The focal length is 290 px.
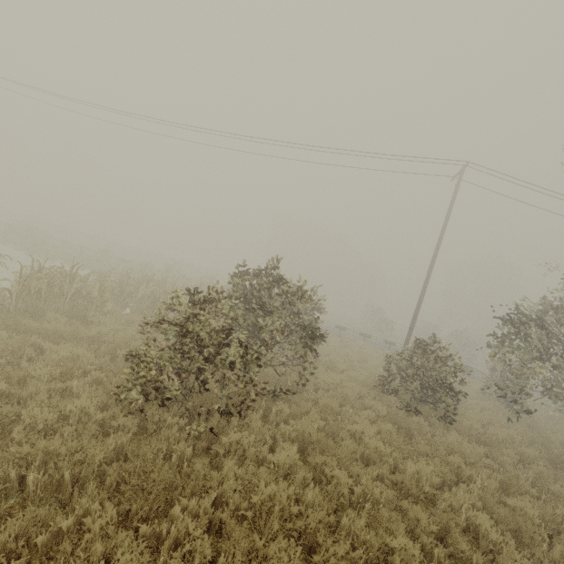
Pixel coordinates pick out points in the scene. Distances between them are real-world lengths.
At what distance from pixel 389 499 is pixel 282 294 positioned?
15.8ft

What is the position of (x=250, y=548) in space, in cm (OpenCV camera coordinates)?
(-37, 312, 342)

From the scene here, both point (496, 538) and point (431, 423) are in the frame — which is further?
point (431, 423)

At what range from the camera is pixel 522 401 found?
856 centimetres

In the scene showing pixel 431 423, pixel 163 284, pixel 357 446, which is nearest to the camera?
pixel 357 446

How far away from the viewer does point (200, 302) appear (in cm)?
598

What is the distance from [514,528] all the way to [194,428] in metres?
5.91

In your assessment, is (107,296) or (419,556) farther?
(107,296)

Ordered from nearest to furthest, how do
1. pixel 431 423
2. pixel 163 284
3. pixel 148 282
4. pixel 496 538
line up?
pixel 496 538, pixel 431 423, pixel 148 282, pixel 163 284

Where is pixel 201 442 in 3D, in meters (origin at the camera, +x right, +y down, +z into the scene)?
(-1.47, 2.93, 5.30)

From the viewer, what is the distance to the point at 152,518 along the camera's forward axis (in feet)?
12.6

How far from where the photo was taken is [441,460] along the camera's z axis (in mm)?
7252

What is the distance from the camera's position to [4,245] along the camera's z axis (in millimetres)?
21940

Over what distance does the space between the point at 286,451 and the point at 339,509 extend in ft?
4.11

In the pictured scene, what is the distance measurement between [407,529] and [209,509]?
127 inches

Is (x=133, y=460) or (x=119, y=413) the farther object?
(x=119, y=413)

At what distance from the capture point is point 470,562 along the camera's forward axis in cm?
450
